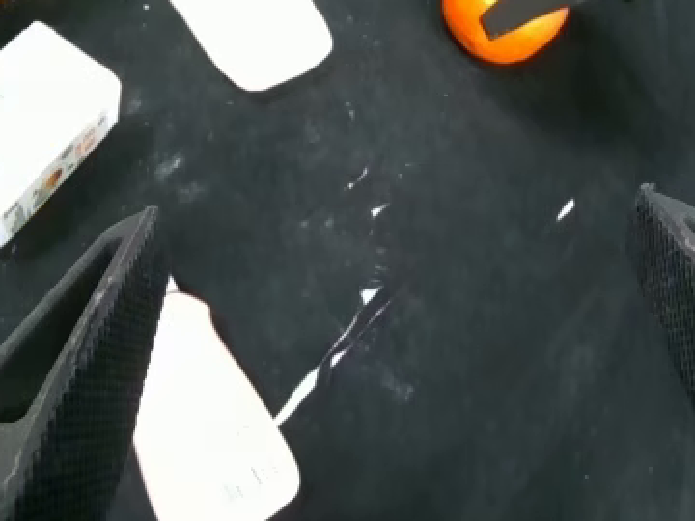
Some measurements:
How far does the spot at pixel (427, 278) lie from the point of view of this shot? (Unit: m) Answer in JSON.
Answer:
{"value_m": 0.323}
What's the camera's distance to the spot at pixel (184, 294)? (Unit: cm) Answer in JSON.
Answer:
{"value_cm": 27.1}
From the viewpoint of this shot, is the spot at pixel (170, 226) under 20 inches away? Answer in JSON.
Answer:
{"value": true}
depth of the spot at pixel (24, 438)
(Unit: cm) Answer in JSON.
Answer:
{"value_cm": 7.1}
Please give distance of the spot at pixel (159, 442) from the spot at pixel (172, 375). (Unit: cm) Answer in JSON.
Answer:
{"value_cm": 2.5}
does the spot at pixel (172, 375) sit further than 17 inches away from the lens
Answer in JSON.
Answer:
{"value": false}
